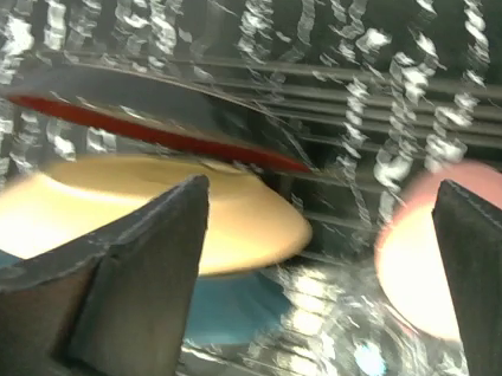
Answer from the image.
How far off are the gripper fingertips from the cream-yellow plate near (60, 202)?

It measures 16.2 centimeters.

